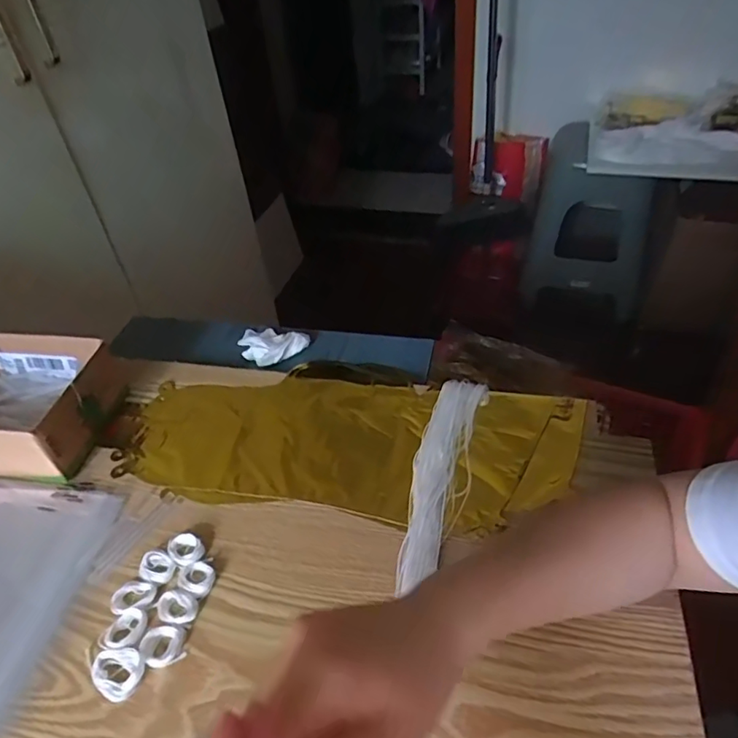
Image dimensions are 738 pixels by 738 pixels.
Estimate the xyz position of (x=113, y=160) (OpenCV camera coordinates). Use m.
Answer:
(-0.601, -0.491, 1.282)

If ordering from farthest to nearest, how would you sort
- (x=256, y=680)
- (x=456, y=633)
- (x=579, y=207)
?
(x=579, y=207) > (x=256, y=680) > (x=456, y=633)

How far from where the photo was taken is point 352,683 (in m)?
0.207

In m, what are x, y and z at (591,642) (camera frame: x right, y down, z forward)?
(0.150, 0.184, 0.368)

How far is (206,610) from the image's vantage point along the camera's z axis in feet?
1.333

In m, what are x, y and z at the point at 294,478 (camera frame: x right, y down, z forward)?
(-0.066, 0.098, 0.487)

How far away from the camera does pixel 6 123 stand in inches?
29.69

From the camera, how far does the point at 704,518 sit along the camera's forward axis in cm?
31.1

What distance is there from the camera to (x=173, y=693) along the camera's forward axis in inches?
14.42

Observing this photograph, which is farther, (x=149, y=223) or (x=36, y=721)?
(x=149, y=223)

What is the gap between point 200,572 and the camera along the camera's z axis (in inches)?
16.71

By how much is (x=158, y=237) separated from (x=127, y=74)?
39.0 cm

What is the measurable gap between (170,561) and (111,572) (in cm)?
4.9

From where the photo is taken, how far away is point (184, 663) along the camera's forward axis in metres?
0.379

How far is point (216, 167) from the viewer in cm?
138.4

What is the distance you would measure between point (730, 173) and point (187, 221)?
169.4cm

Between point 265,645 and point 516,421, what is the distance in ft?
0.951

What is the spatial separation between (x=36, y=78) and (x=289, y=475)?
2.293 ft

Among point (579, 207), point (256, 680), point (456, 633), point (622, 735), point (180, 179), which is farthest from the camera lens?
point (579, 207)

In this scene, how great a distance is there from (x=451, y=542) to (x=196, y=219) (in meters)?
1.255

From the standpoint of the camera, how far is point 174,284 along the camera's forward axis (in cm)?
148.6

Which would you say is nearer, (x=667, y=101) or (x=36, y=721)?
(x=36, y=721)
